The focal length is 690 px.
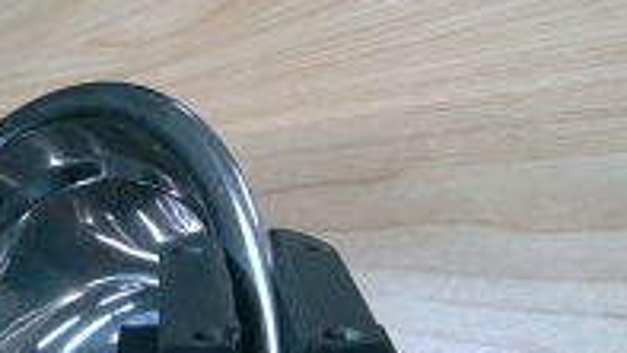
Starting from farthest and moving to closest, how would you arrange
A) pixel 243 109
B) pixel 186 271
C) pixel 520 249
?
pixel 243 109
pixel 520 249
pixel 186 271

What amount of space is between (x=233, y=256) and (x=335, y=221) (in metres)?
0.101

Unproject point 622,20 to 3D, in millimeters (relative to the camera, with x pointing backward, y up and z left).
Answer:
(-185, 36, -72)

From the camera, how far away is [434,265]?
0.172 m

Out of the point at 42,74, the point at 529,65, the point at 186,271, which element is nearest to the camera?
the point at 186,271

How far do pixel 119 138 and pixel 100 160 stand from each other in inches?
0.49

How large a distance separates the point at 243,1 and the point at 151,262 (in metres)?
0.146

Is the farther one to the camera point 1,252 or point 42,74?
point 42,74

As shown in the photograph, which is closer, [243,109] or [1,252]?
[1,252]

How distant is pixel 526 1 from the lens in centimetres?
20.4

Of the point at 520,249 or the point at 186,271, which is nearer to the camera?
the point at 186,271

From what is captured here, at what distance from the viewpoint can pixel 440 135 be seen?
0.193 meters

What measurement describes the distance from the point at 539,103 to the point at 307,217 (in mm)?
66

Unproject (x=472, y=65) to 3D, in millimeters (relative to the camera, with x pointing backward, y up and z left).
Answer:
(-201, 29, -41)

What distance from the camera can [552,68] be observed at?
187 millimetres

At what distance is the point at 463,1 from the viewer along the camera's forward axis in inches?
8.56

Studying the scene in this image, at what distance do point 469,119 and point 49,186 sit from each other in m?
0.111

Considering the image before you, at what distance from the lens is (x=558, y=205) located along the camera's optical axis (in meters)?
0.165

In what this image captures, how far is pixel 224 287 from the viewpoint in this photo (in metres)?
0.088

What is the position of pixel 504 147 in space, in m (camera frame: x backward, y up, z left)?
(-0.181, 0.006, -0.045)

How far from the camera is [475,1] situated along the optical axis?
0.214 metres

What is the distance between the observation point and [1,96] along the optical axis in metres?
0.371
